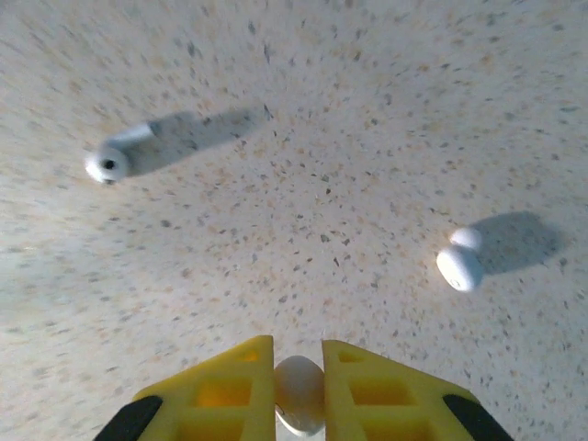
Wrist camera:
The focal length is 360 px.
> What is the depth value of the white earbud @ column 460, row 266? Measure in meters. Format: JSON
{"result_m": 0.150}
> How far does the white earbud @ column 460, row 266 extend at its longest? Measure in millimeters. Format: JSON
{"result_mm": 26}
